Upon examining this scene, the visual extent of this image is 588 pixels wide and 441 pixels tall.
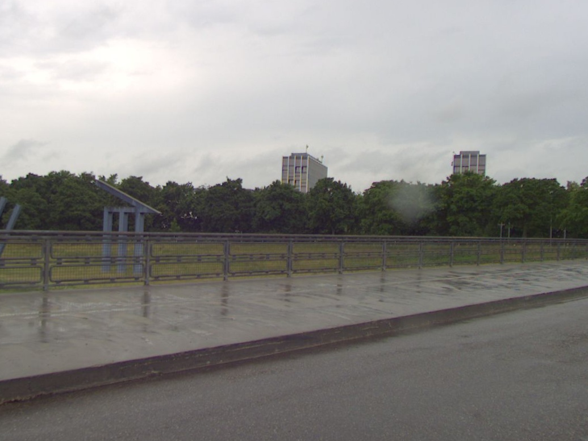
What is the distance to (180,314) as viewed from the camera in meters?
8.18

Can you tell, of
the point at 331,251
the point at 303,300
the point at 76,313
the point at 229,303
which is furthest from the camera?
the point at 331,251

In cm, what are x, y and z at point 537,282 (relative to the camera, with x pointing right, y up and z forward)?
(643, -162, 1655)

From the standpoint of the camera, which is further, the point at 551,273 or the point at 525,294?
the point at 551,273

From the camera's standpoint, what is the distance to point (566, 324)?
10658 mm

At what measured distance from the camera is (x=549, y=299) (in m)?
14.4

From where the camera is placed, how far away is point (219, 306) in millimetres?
9057

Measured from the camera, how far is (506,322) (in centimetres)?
1070

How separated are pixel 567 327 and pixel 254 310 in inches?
208

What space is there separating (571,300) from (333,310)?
8.13 meters

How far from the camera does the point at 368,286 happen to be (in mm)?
12993

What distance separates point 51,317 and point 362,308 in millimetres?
5111

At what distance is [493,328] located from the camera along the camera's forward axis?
978 cm

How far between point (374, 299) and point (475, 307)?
6.58 feet

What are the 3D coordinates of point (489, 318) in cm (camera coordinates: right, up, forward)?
(347, -172, 1104)

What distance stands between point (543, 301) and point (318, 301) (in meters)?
6.43

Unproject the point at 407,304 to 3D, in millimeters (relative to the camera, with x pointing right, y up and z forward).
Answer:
(2001, -1475, 10766)

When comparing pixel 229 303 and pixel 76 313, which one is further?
pixel 229 303

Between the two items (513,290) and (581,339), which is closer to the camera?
(581,339)

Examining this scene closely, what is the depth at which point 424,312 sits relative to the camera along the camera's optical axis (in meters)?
10.1

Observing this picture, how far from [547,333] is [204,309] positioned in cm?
538

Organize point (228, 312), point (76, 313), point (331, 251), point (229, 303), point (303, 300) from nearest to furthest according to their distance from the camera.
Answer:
point (76, 313) < point (228, 312) < point (229, 303) < point (303, 300) < point (331, 251)

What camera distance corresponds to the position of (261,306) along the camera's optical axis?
30.9ft
